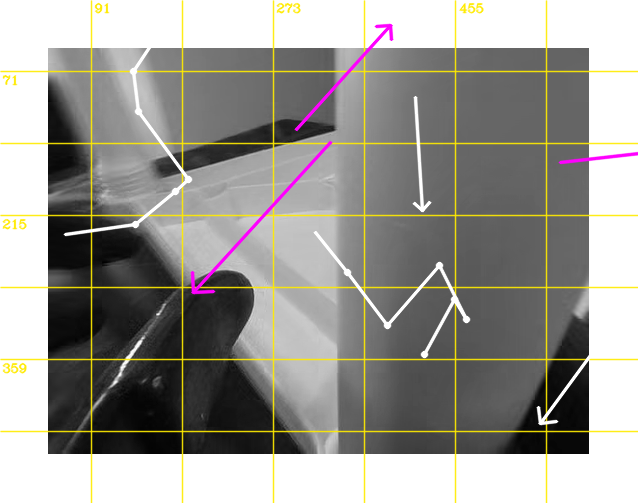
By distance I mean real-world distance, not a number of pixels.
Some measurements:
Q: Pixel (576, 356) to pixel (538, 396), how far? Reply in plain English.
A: approx 1.0 centimetres
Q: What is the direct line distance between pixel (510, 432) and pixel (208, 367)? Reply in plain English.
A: It's about 5.8 centimetres.
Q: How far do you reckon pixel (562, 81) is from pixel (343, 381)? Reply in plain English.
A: It's about 6.4 centimetres.
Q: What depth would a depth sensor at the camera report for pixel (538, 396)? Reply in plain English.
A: 6.0 centimetres from the camera.
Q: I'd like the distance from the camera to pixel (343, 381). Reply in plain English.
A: Pixel (343, 381) sits about 7.5 centimetres away.
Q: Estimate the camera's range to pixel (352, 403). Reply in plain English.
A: Maybe 7.1 centimetres.
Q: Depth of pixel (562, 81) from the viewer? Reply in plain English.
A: The camera is 4.1 centimetres from pixel (562, 81).
